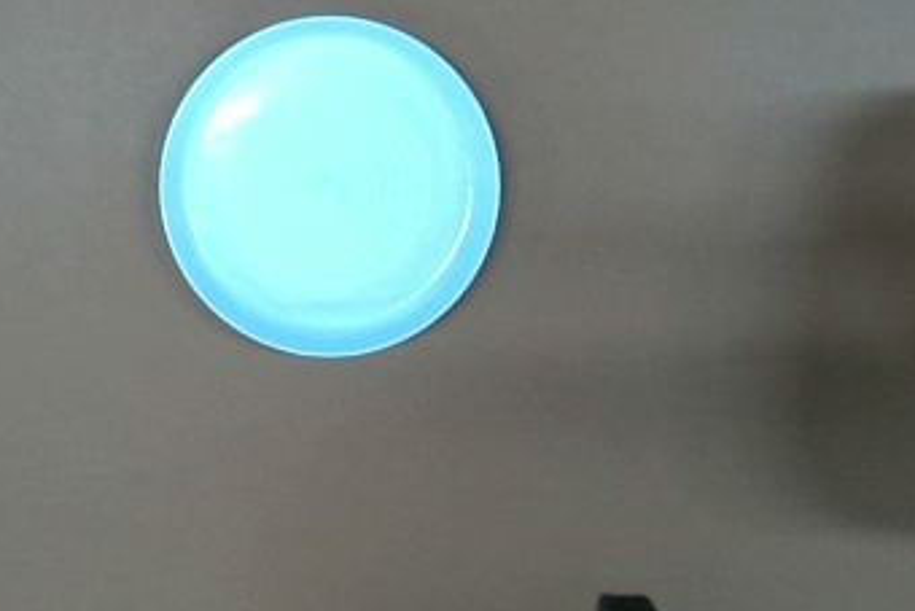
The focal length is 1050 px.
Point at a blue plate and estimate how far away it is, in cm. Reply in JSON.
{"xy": [329, 189], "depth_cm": 58.3}
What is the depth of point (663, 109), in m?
0.583
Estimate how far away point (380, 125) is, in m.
0.579
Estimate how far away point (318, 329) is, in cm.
58.8
